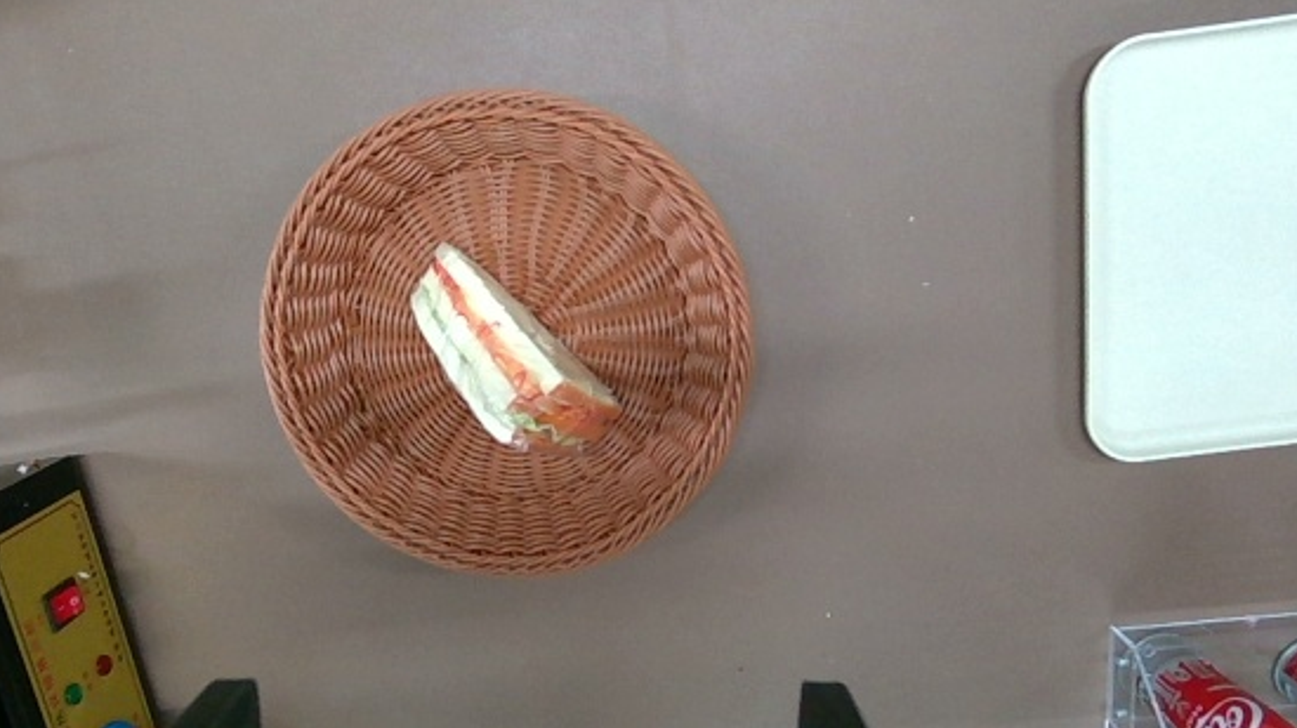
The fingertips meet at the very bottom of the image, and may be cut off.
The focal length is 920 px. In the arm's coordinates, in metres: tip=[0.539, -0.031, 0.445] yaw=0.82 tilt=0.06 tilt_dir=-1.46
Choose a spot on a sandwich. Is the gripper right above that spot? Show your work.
Sandwich: at (512, 349)
Going straight down, the gripper lands at: (610, 342)
Offset right in the image ≈ -0.049 m
Offset up in the image ≈ 0.010 m
Image right, in the arm's axes = (cos(yaw), sin(yaw)) = (cos(0.82), sin(0.82)) = (0.682, 0.731)
Image up, in the arm's axes = (-sin(yaw), cos(yaw)) = (-0.731, 0.682)
Move = offset right × image right + offset up × image up = -0.049 × (0.682, 0.731) + 0.010 × (-0.731, 0.682) = (-0.041, -0.029) m
New position = tip + move = (0.539, -0.031) + (-0.041, -0.029) = (0.498, -0.060) m
Length of the move = √((-0.041)² + (-0.029)²) = 0.050 m
Lined up (within 0.02 m)? 0.050 ≥ 0.02, so no
